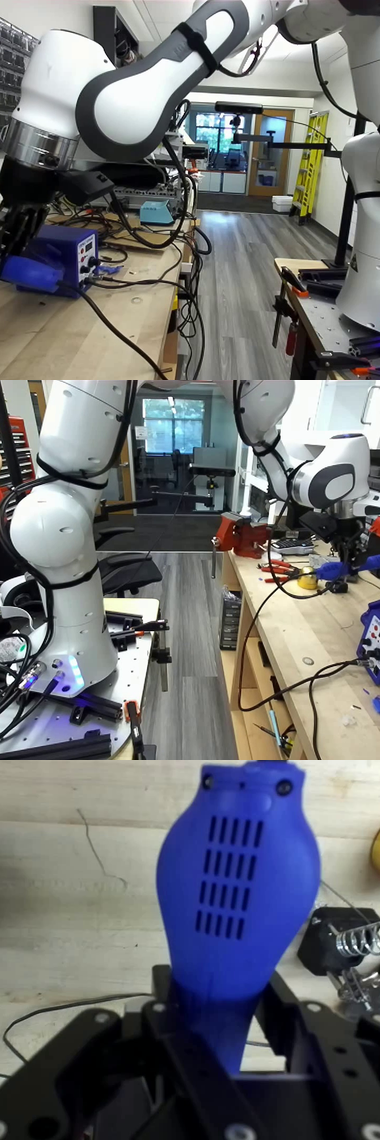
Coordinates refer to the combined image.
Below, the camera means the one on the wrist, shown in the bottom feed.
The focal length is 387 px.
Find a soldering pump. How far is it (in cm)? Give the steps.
Position in the image: (239, 876)
Endpoints: (156, 870), (296, 934)
Apparent span = √((296 − 156)² + (934 − 870)²) = 154 px
Actual span ≈ 5.3 cm
Depth = focal length × actual span / apparent span = 387 × 5.3 / 154 = 13.3 cm
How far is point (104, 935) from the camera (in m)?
0.337
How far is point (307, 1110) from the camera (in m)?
0.086
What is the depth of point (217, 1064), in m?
0.092
